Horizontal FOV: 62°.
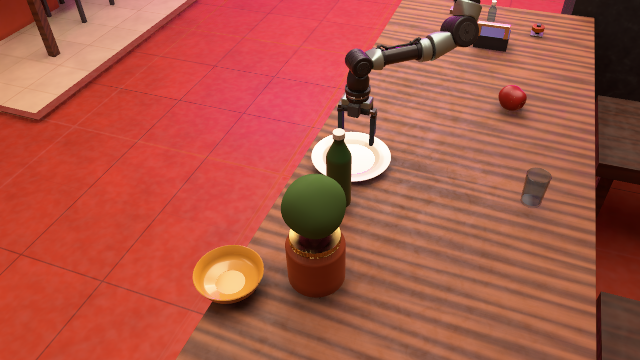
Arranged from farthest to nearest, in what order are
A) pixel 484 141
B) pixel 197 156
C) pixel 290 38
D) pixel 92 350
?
pixel 290 38, pixel 197 156, pixel 92 350, pixel 484 141

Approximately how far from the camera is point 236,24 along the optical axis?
14.023 ft

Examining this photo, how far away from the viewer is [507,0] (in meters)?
4.490

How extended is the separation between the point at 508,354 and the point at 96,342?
5.337 feet

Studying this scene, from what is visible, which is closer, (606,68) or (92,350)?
(92,350)

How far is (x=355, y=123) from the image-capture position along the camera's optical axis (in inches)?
75.40

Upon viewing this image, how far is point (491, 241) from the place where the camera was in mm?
1480

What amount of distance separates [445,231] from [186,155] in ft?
6.224

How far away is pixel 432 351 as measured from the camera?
1233mm

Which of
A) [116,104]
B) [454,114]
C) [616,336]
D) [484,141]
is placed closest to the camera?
[616,336]

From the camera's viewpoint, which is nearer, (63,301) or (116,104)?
(63,301)

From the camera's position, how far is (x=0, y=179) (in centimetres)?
290.9

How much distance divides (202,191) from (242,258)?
1433mm

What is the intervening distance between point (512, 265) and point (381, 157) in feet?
1.771

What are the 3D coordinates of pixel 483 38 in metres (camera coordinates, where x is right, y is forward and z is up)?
(0.694, 2.276, 0.600)

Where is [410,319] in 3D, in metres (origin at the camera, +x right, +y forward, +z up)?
(0.219, 1.299, -0.338)

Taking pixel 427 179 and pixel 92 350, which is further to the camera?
pixel 92 350

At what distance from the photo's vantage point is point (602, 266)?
2.362m

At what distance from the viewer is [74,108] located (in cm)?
341.8

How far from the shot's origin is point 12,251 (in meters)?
2.514

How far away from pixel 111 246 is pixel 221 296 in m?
1.384

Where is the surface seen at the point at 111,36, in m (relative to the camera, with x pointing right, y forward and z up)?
(-1.606, 4.129, 1.105)

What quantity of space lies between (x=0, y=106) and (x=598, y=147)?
3412 millimetres
